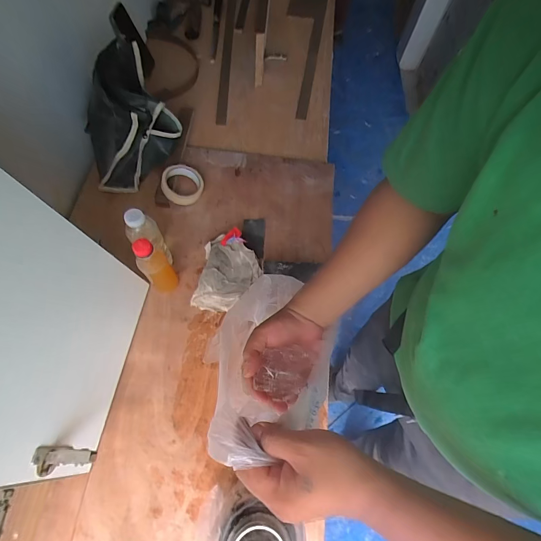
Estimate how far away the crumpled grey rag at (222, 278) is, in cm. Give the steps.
Edge pixels: (239, 238), (219, 312)
True size ≈ 16.7 cm
Size in pixels = √((239 − 219)² + (312 − 238)²) = 77 px
Focal length ≈ 320 px
Distance from the camera = focal length × true size / size in pixels = 320 × 16.7 / 77 = 69.4 cm
